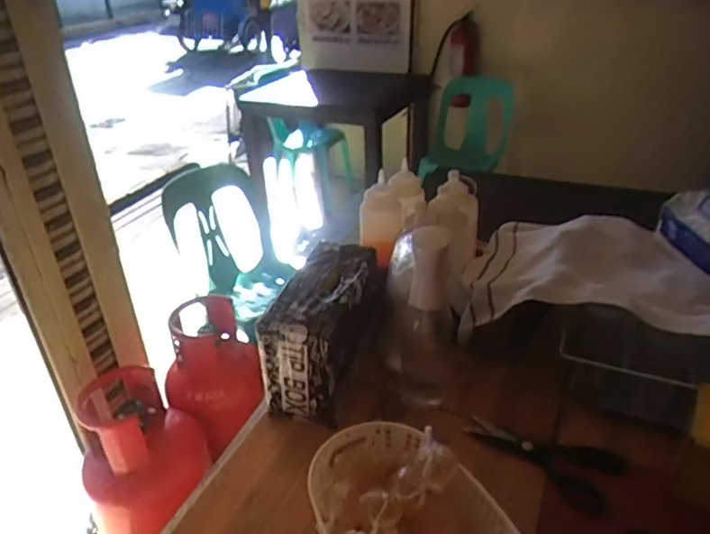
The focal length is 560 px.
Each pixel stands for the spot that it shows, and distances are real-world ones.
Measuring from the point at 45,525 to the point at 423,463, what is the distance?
1.400 meters

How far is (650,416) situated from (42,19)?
123.9cm

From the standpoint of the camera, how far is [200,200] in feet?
6.176

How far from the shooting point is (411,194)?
0.965m

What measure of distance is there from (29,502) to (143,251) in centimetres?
76.7

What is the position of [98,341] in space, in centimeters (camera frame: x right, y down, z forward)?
(-63.8, 18.5, 138.5)

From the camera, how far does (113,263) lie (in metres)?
1.405

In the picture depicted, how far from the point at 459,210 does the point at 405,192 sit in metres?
0.115

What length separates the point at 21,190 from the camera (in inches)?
43.48

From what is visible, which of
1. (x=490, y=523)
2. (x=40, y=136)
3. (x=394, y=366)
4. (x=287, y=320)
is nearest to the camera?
(x=490, y=523)

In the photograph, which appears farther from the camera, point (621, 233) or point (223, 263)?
point (223, 263)

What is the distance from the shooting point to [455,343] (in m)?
0.862

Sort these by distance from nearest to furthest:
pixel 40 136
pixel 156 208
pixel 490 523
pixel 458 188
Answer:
pixel 490 523
pixel 458 188
pixel 40 136
pixel 156 208

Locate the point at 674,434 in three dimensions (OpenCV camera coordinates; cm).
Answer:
(44.1, 23.1, 76.9)

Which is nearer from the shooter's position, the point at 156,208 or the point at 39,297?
the point at 39,297

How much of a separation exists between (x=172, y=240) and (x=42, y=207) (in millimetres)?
621

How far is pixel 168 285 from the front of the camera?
1800 millimetres

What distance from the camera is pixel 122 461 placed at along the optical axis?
121.7 cm

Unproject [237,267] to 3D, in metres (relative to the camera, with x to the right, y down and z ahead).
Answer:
(-0.436, 0.002, 2.065)

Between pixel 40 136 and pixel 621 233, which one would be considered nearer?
pixel 621 233

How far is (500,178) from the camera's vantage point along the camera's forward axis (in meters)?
1.790

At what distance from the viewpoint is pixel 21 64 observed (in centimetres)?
105.6

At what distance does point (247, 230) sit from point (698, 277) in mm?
1523
